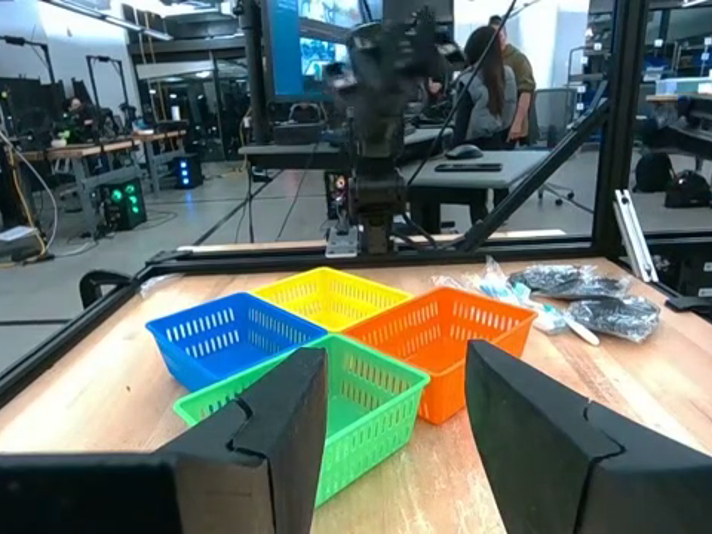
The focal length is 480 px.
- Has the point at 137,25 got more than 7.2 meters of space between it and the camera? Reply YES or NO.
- NO
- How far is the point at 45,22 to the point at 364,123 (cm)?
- About 451.7 centimeters
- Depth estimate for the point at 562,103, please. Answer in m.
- About 3.245 meters
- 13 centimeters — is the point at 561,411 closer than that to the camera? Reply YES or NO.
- YES
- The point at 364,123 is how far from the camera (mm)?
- About 628 millimeters
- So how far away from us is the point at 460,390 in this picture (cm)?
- About 39.1 centimeters
